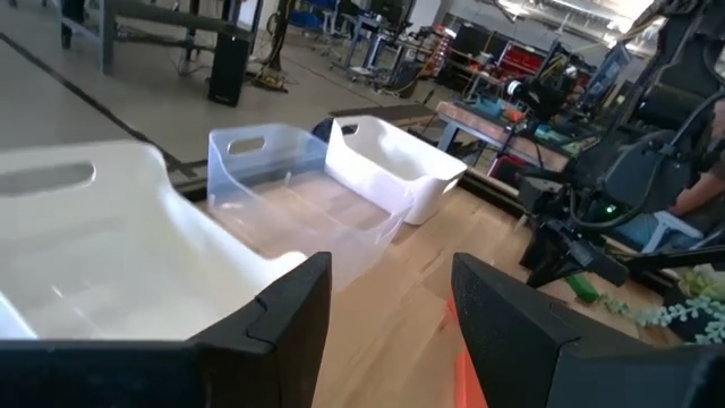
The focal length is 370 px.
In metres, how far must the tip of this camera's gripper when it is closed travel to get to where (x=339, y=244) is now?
0.20

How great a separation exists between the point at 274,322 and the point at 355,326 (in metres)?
0.26

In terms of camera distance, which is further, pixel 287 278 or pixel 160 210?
pixel 160 210

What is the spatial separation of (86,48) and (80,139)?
6.066 ft

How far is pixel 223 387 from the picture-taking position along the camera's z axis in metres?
0.04

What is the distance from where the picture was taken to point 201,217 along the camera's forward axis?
277mm

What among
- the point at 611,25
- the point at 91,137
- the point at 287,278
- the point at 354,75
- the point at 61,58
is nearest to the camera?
the point at 287,278

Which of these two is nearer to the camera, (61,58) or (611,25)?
(61,58)

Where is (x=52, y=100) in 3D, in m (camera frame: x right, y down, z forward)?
(-1.957, -0.672, 2.275)

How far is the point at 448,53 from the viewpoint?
14.984ft

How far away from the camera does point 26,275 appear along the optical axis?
0.24 m

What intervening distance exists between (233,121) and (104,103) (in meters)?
0.87

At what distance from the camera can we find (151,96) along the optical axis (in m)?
2.83

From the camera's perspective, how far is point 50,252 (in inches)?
10.46

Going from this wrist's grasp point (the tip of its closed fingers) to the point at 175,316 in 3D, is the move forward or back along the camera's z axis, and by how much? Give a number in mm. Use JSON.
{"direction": "forward", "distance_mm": 147}

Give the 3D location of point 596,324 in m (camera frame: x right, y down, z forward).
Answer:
(0.042, 0.021, 0.066)

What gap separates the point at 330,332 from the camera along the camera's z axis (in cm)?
30.0

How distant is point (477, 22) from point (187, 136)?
3606 millimetres

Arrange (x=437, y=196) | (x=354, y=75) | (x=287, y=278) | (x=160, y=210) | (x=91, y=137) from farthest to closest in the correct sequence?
1. (x=354, y=75)
2. (x=91, y=137)
3. (x=437, y=196)
4. (x=160, y=210)
5. (x=287, y=278)

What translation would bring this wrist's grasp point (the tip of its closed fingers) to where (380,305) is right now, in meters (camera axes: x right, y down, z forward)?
(0.004, 0.074, 0.239)

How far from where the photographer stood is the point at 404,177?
2.061ft

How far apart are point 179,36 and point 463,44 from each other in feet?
10.42

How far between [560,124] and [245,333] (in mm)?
1986

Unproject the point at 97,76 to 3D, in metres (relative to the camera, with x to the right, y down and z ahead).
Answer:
(-2.066, -1.014, 2.808)

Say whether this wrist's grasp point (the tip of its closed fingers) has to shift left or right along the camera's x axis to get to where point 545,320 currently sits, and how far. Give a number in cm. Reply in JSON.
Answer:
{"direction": "right", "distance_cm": 2.3}

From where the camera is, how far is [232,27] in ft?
10.23

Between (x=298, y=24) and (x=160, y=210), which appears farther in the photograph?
(x=298, y=24)
